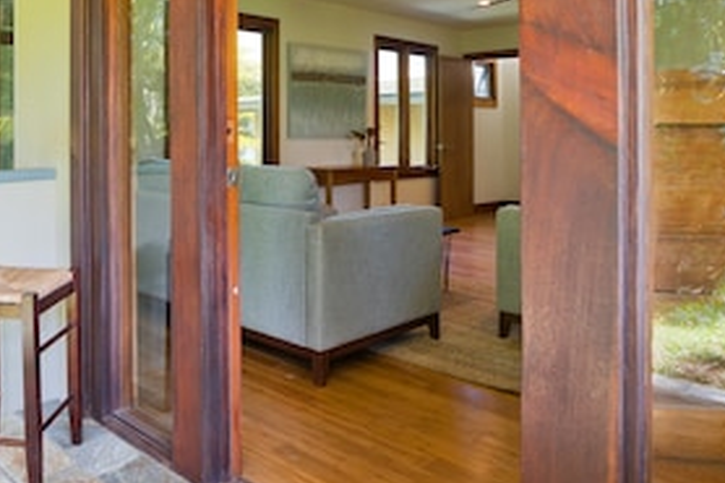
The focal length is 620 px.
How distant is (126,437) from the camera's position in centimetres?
217

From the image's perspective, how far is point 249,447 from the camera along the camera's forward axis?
2274 mm

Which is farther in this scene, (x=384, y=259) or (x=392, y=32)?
(x=392, y=32)

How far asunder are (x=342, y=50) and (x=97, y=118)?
4554mm

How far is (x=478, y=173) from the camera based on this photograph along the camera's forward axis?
8.61 metres

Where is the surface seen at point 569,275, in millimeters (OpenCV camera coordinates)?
(332, 41, 1204)

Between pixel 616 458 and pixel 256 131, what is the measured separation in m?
4.80

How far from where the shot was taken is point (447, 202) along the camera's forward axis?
8.02 m

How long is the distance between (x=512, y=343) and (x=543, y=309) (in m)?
2.44

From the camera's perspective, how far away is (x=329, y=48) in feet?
20.1

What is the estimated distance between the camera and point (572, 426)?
1.25m

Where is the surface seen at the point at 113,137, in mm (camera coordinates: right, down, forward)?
(-898, -372, 2058)

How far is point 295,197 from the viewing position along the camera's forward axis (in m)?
2.88

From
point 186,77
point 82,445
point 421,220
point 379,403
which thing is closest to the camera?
point 186,77

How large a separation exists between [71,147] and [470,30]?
6.60 metres

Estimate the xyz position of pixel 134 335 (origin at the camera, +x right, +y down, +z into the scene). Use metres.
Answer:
(-0.86, 0.34, 2.26)

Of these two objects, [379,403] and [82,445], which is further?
[379,403]

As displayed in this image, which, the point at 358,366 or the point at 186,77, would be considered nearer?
the point at 186,77

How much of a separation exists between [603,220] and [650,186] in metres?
0.10

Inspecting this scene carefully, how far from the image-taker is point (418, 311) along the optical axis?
3473mm

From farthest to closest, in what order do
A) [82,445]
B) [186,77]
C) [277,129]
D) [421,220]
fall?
[277,129], [421,220], [82,445], [186,77]

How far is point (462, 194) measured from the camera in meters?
8.29

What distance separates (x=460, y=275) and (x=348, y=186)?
1.62 meters
